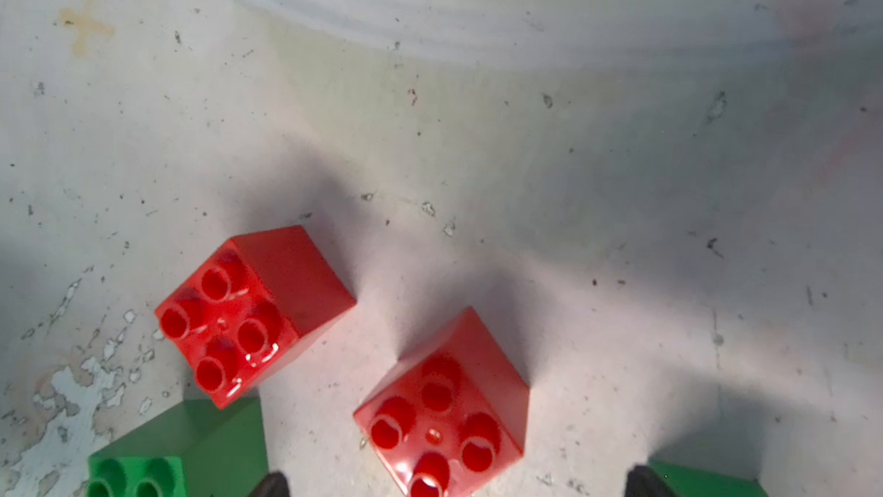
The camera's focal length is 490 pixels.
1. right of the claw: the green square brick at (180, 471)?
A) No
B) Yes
A)
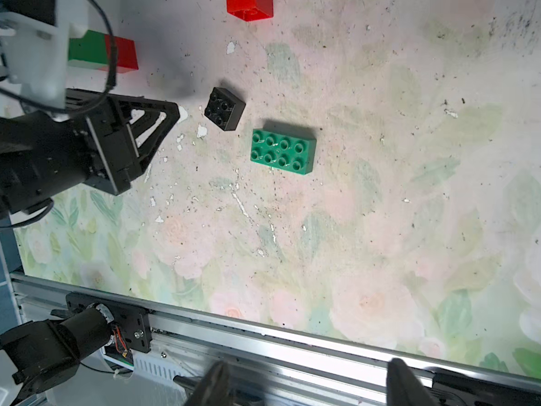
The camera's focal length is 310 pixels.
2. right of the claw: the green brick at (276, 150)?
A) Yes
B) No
B)
